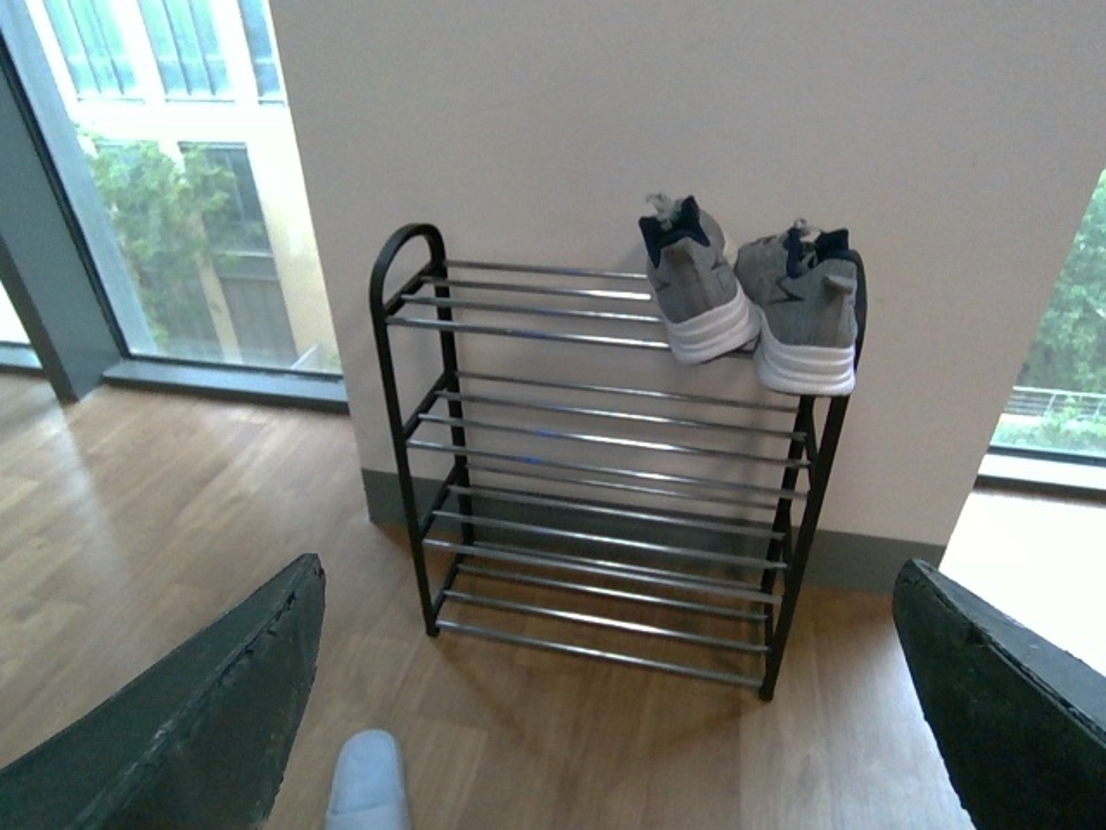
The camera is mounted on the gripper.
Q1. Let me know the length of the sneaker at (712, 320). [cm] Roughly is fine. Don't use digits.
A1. Fourteen centimetres

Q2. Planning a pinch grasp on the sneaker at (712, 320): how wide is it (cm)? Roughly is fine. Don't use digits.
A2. Seven centimetres

